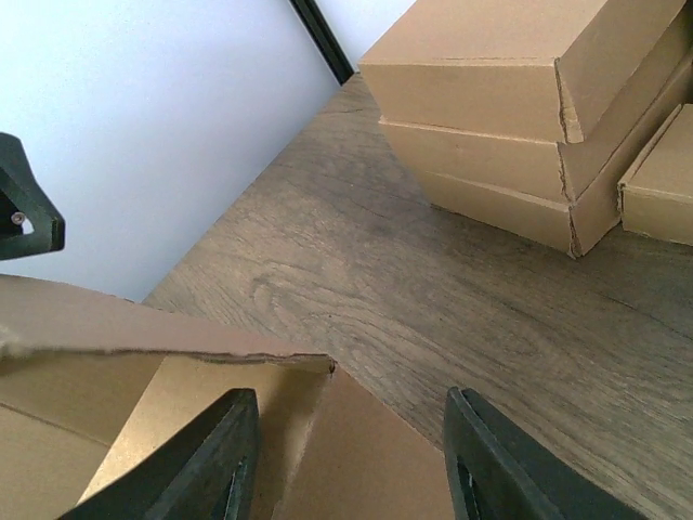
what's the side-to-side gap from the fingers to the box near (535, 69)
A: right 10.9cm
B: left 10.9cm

A: right 10.9cm

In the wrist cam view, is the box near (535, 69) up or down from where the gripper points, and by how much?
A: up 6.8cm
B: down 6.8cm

A: up 6.8cm

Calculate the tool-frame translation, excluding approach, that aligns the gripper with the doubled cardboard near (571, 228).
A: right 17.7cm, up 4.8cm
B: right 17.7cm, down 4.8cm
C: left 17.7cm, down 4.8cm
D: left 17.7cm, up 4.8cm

B: right 17.7cm, down 4.8cm

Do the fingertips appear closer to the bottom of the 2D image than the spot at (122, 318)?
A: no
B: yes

B: yes

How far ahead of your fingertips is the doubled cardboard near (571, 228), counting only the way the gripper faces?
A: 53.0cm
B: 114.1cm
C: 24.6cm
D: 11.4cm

C: 24.6cm

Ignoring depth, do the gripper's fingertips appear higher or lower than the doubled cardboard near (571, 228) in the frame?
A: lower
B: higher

A: lower

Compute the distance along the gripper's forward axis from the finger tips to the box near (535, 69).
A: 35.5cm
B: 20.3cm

B: 20.3cm

